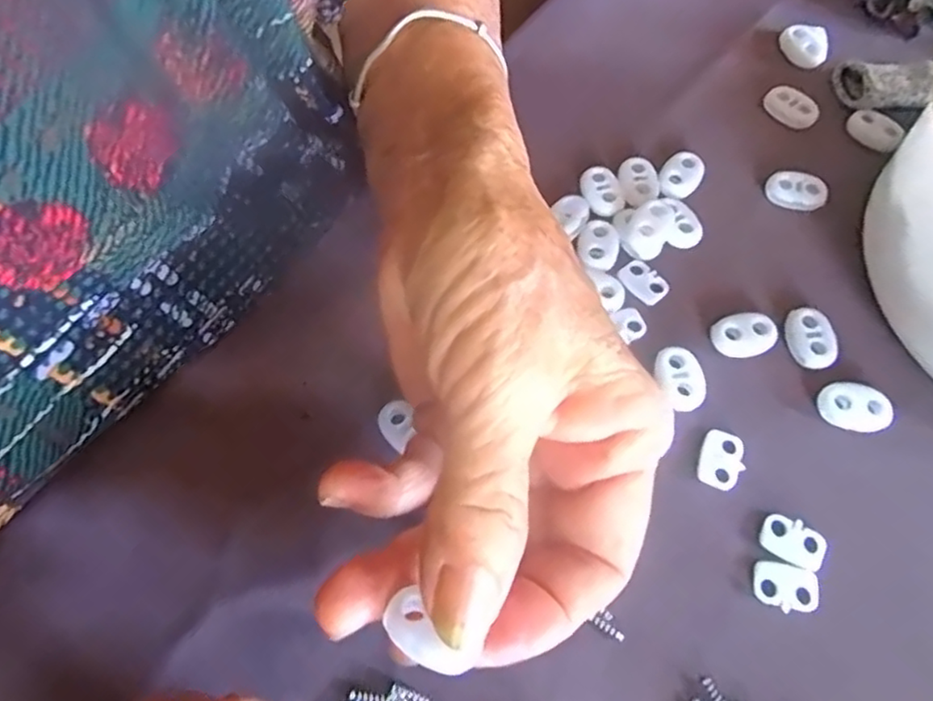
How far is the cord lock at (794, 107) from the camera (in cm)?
27.0
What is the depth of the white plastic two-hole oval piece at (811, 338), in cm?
22.3
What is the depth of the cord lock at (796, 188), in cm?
25.1
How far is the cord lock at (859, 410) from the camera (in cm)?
21.1
